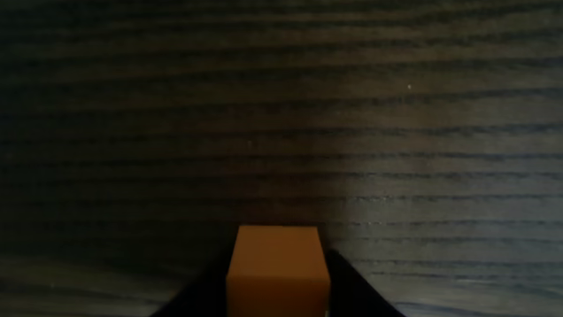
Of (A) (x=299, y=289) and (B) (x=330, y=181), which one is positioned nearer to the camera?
(A) (x=299, y=289)

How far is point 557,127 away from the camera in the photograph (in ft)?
0.31

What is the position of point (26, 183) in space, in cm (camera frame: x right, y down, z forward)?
(-8.3, 0.8, 9.1)

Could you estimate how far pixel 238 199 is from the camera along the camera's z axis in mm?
94

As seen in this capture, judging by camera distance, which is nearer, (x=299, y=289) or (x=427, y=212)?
(x=299, y=289)

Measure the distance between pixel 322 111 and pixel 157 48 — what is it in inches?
2.05

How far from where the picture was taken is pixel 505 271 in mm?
104

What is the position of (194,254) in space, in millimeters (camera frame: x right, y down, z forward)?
(-30, 33, 98)

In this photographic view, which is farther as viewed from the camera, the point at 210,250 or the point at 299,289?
the point at 210,250

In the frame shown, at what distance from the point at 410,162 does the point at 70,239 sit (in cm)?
11.8

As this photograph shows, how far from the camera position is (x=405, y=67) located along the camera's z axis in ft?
0.28

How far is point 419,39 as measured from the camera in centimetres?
8.4

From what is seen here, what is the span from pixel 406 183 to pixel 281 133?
0.05 meters

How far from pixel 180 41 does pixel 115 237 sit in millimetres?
68

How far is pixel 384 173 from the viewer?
9.6 centimetres

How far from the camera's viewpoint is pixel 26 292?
10.1 centimetres

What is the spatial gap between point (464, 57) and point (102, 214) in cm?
12.5

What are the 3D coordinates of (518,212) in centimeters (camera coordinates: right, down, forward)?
(8.2, 1.9, 10.0)

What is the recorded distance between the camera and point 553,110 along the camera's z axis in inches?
3.62

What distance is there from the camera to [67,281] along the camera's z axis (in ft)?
0.33
